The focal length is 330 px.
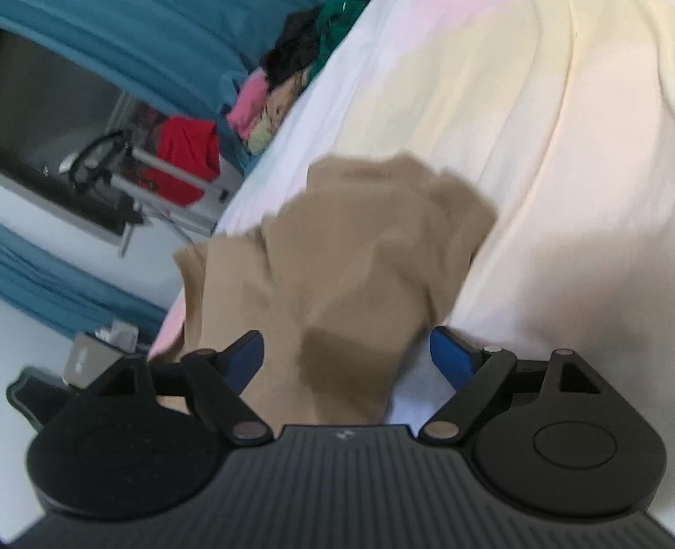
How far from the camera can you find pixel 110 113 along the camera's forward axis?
3.950 feet

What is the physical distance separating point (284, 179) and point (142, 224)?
1486 millimetres

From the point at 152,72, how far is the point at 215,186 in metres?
0.60

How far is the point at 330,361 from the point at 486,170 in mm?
113

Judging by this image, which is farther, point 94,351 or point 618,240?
point 94,351

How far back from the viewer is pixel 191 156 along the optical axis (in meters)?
1.05

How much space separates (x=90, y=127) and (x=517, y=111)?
1858 mm

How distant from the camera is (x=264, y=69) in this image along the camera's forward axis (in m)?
0.98

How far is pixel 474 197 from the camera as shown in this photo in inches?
5.35

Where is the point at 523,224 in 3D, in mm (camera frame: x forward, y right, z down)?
(119, 77, -20)

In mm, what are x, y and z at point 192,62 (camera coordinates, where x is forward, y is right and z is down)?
(1044, -608, -863)

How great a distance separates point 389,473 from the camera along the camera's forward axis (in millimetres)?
49

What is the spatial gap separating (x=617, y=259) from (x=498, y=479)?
0.09 metres

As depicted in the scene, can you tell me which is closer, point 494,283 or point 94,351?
point 494,283

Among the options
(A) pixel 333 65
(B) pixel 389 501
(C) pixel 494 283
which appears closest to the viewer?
(B) pixel 389 501

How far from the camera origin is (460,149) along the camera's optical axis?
158mm

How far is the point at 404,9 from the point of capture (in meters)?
0.25

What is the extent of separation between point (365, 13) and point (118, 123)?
153.9 centimetres

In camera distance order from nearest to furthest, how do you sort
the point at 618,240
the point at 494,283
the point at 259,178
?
the point at 618,240, the point at 494,283, the point at 259,178

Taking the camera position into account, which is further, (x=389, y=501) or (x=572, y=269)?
(x=572, y=269)

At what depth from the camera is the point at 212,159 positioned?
1091mm

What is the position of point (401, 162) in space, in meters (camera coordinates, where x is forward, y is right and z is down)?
(0.177, 0.036, -0.064)

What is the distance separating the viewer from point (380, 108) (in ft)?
0.75
